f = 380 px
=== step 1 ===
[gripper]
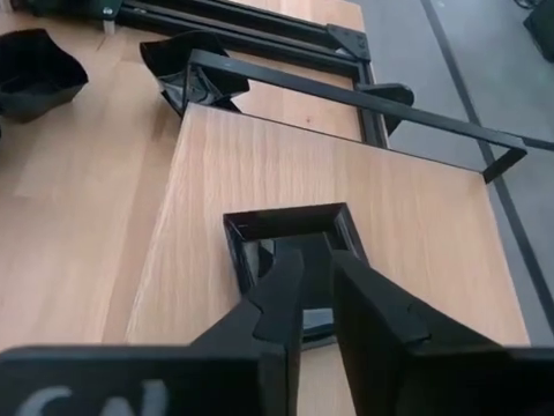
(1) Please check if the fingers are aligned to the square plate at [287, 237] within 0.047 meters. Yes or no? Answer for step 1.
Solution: yes
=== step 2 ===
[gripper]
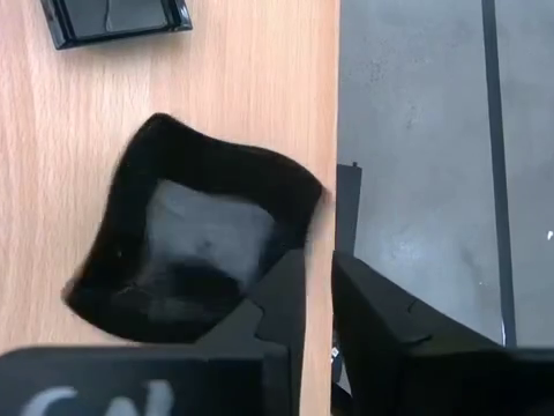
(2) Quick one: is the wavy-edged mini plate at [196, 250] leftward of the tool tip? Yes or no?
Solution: yes
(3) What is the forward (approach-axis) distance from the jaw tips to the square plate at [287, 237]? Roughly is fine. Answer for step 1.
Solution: 0.08 meters
